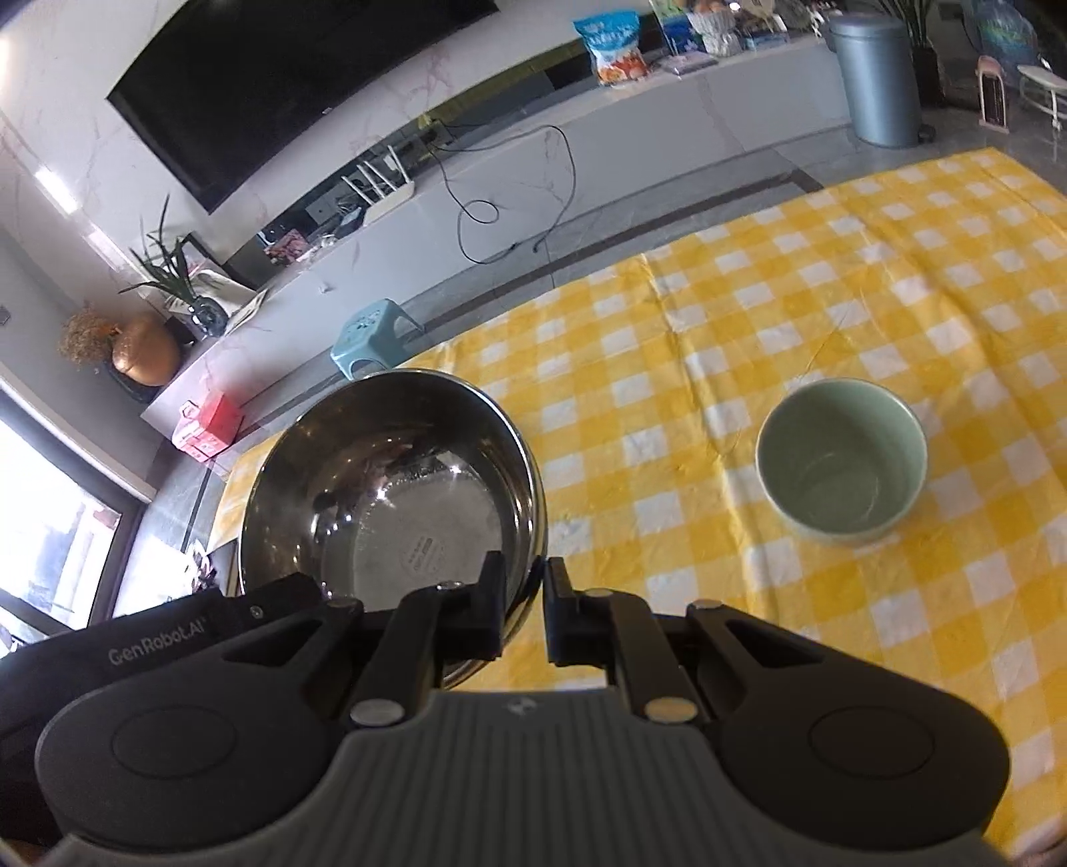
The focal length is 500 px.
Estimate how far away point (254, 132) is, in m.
1.20
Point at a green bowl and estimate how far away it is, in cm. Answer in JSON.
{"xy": [842, 459], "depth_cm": 25.4}
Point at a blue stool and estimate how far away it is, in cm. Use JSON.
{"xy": [368, 335], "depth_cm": 127.8}
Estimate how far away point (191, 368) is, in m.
1.74
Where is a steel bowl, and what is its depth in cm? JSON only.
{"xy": [391, 489], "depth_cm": 19.4}
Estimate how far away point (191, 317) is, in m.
1.65
